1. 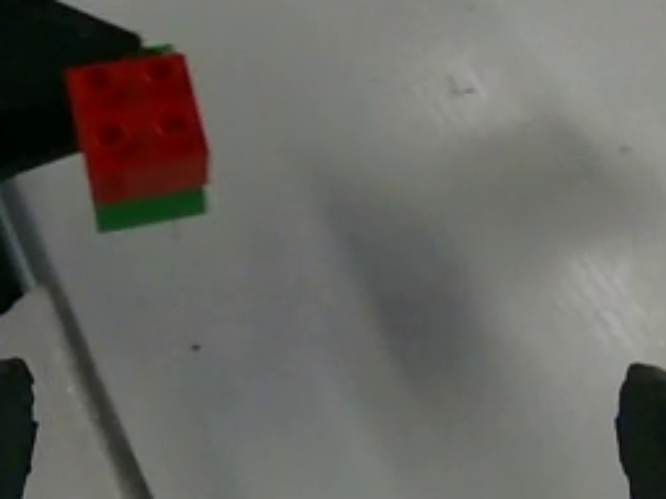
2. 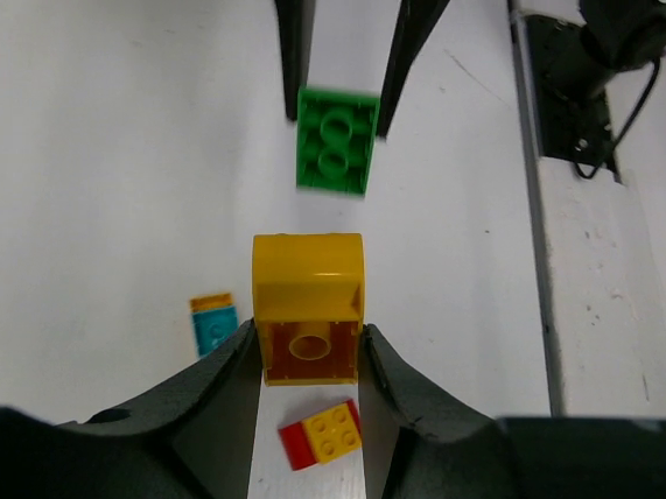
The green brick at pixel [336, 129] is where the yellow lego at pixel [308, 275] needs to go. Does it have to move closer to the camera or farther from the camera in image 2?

farther

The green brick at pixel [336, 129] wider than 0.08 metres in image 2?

no

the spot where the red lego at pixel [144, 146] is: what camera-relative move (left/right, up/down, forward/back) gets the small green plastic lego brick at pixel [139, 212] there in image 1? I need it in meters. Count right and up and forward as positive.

(0.005, 0.016, -0.016)

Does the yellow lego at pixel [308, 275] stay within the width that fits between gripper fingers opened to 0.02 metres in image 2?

no

